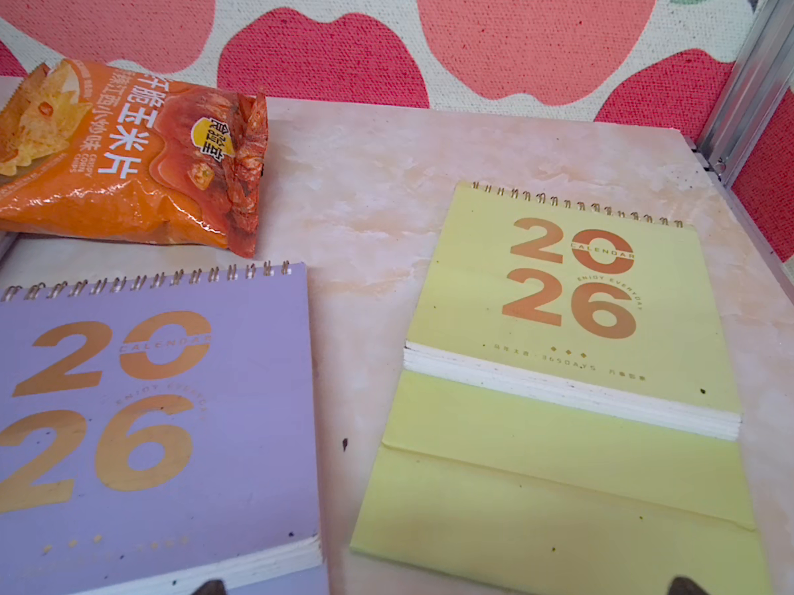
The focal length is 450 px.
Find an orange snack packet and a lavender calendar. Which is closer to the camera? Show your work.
Orange snack packet: pixel (109, 154), depth ~ 22.3 cm
Lavender calendar: pixel (83, 467), depth ~ 16.2 cm
Compare the depths: 16.2 < 22.3
Closer to the camera: lavender calendar
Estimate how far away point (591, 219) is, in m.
0.280
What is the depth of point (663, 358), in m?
0.212
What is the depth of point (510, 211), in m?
0.276
